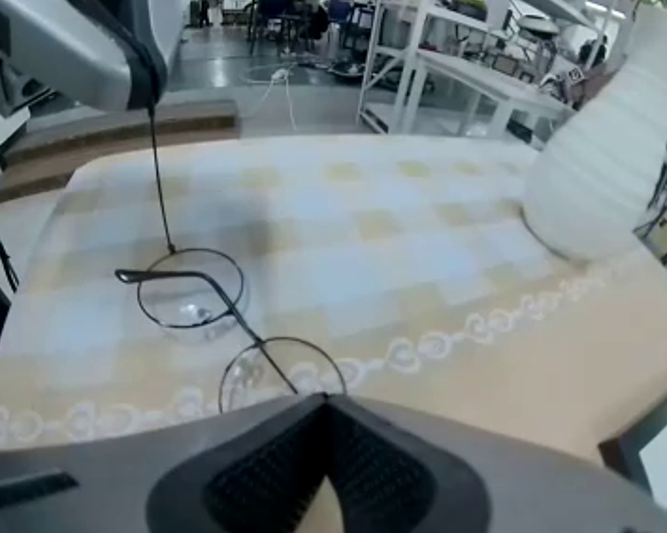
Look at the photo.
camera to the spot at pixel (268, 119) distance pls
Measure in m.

I'd say 2.04 m.

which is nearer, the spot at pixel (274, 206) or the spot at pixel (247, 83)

That's the spot at pixel (274, 206).

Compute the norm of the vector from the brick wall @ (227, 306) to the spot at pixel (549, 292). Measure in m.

I can't answer that: there isn't a brick wall in the photo.

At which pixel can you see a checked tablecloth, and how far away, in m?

(347, 223), 0.20 m

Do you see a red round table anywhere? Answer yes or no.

no

